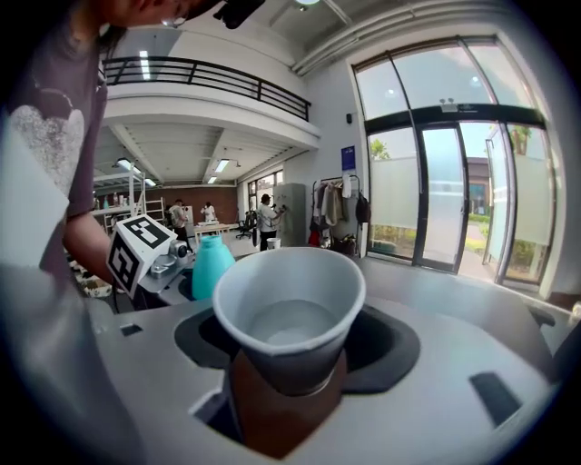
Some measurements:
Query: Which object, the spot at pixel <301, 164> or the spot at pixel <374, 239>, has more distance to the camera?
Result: the spot at pixel <301, 164>
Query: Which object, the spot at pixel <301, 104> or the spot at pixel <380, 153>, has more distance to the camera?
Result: the spot at pixel <301, 104>
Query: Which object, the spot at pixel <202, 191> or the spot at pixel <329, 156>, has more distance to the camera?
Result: the spot at pixel <202, 191>
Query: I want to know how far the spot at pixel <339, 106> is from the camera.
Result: 2.24 metres
